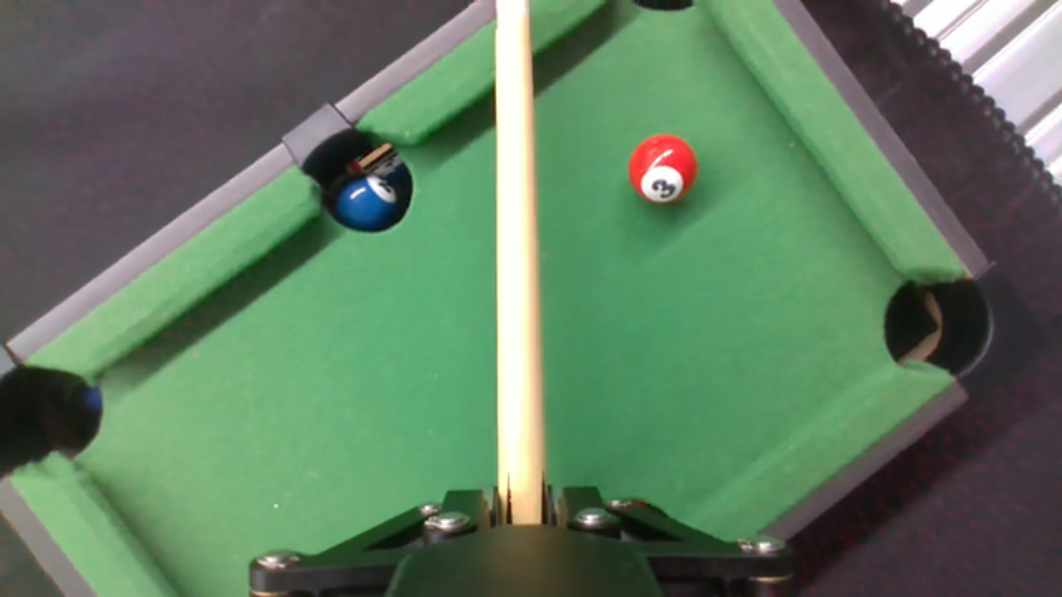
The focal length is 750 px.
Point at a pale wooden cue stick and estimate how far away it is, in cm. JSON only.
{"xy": [518, 249], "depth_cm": 19.2}
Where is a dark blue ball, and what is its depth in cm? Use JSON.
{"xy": [367, 194], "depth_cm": 29.7}
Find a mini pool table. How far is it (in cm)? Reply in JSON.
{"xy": [282, 382], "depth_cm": 29.1}
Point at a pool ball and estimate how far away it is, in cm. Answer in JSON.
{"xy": [662, 168], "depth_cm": 27.4}
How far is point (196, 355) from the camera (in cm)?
29.0
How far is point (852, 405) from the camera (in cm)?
28.5
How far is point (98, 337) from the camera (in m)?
0.273
